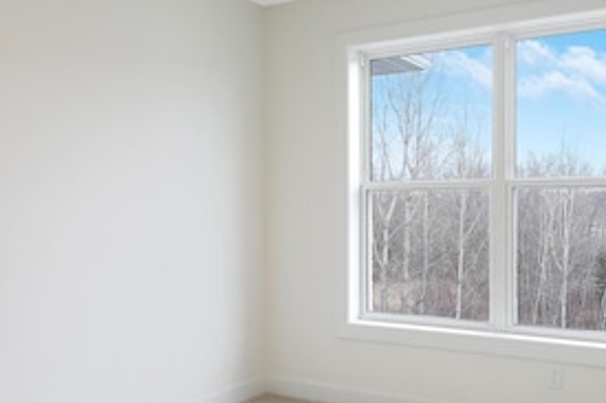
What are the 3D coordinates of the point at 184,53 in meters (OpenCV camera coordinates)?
(-0.65, -0.82, 3.80)

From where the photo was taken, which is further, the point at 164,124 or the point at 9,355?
the point at 164,124

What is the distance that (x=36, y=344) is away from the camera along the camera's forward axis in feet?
10.0

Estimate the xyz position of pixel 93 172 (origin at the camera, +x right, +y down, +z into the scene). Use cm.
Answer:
(-99, -14, 331)

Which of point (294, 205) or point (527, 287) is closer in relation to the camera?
point (527, 287)

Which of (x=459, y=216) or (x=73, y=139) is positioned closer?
(x=73, y=139)

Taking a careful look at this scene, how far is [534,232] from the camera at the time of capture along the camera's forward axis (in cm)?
353

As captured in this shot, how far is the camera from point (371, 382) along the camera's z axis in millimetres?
3920

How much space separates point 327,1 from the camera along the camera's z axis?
4.12 m

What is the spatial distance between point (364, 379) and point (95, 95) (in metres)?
2.17

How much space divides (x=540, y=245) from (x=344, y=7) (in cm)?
183

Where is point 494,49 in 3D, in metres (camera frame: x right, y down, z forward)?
(1.08, -0.84, 3.64)

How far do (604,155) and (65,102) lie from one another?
8.70ft

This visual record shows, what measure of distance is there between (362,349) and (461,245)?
86 centimetres

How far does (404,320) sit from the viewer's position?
3.98 meters

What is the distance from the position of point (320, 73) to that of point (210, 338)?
1.73m

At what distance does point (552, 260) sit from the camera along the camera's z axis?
137 inches

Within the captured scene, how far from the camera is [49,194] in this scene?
311cm

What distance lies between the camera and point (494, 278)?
11.8 ft

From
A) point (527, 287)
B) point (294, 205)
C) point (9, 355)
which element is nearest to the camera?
point (9, 355)

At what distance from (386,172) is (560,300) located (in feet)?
4.19

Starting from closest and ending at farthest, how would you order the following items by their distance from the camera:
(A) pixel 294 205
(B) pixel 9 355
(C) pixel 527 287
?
(B) pixel 9 355 < (C) pixel 527 287 < (A) pixel 294 205

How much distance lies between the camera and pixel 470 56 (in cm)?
377
